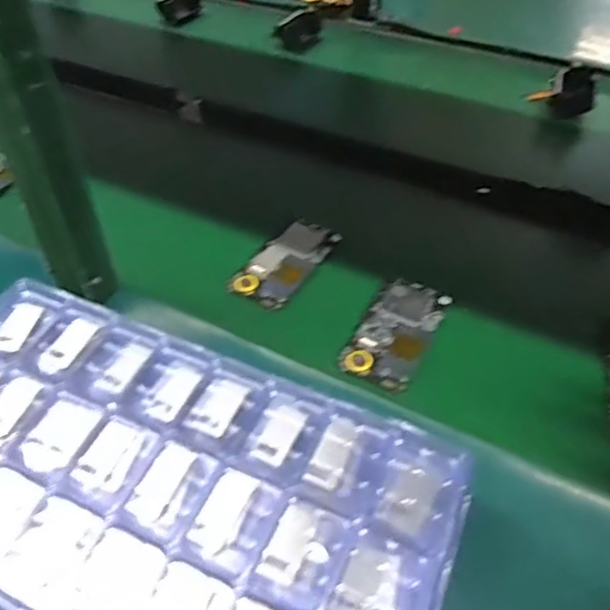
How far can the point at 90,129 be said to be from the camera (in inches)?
34.44

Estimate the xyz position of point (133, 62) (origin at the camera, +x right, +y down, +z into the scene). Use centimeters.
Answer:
(-28.9, -40.8, 102.2)

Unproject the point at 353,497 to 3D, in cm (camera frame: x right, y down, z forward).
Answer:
(2.9, 12.0, 41.1)

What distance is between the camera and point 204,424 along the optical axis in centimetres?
44.6

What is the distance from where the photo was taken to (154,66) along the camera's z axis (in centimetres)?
101.4

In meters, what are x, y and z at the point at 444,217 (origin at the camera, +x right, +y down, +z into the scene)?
(0.166, -0.109, 0.766)

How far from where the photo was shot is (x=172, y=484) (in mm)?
423

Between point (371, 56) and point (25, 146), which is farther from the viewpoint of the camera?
point (371, 56)

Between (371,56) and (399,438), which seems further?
(371,56)

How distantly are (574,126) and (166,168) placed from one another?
1.865 ft

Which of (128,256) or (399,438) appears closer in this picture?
(399,438)

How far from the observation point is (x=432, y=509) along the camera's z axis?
40.0cm

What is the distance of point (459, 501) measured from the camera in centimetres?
39.9

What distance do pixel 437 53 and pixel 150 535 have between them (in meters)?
0.808

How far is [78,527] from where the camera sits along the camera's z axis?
0.404 m

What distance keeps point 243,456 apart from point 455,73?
69.9 centimetres

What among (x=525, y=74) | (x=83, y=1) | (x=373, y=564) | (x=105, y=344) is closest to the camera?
(x=373, y=564)

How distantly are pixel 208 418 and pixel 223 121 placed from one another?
1.671 ft

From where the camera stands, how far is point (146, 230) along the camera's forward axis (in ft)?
2.127

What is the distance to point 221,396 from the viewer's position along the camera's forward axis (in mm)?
460

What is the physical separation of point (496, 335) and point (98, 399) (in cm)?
38.1

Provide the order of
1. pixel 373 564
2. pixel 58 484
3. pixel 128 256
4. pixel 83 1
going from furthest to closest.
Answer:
pixel 83 1
pixel 128 256
pixel 58 484
pixel 373 564

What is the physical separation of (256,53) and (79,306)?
63.6cm
